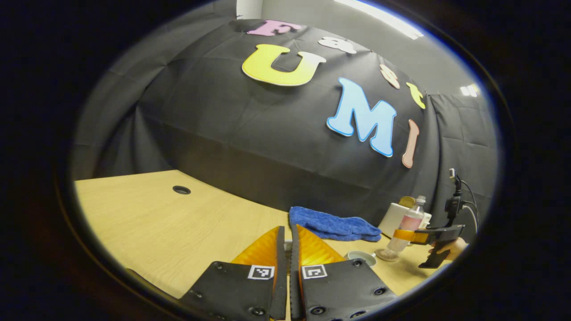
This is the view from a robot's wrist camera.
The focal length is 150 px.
| pixel (309, 97) to pixel (263, 183) dist (metres) | 0.420 |
| distance pixel (347, 186) to pixel (262, 228) (metres) | 0.387 |
| pixel (309, 97) camera range (metres) | 0.506 |
| pixel (391, 90) z distance from camera (metres) | 0.562 |
| pixel (293, 83) camera depth (metres) | 0.476 |
| depth at pixel (262, 228) (metres) | 0.325 |
| camera range to pixel (325, 115) (metres) | 0.515 |
